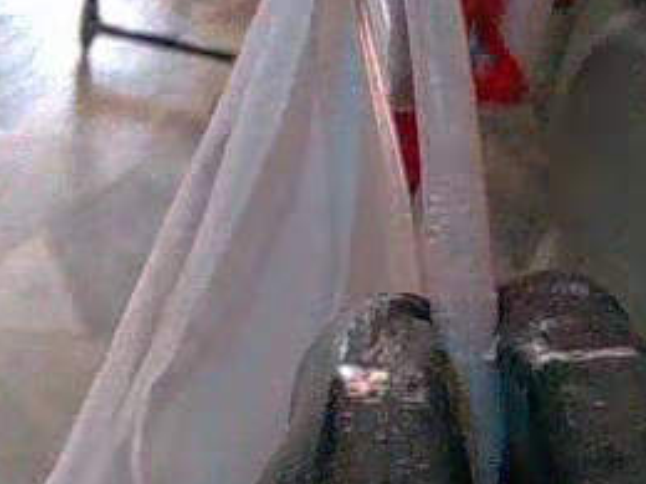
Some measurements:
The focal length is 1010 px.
[request] Depth estimate for the spot at pixel (448, 271), please. [cm]
[reply] Estimated at 8.3 centimetres.
[request] How far is the spot at pixel (272, 480) located from the spot at pixel (23, 189), in cm?
[reply] Around 114.1 centimetres, point to point.
[request] Measure how much further back the spot at pixel (580, 130) is relative to the spot at pixel (398, 388). [cm]
[reply] By about 77.1 centimetres.
[request] depth of the spot at pixel (23, 189)
[cm]
[reply] Estimated at 115.6 centimetres.
[request] Camera distance of the spot at pixel (503, 450), in cm?
[reply] It's roughly 7.5 centimetres from the lens.
